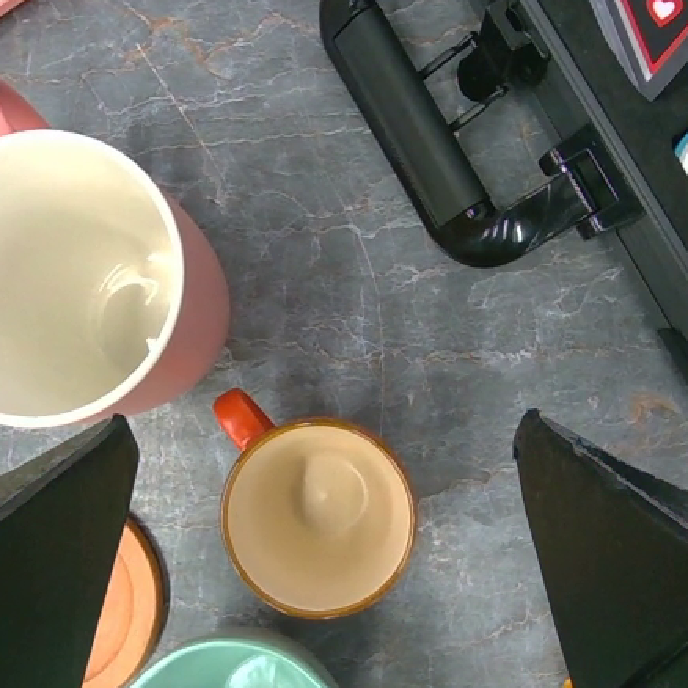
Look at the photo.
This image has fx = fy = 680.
(1) If the image were wrongly displayed as its mirror image, which way would one look from the pink cup at (63, 289) to find the brown cup at (318, 522), right or left?
Solution: left
(2) Viewed from the camera, which direction does the pink cup at (63, 289) move if it trades places with the brown cup at (318, 522): left or right?
Solution: right
(3) Would cropping away the right half of this picture keep the teal cup at (239, 682) in view?
Solution: yes
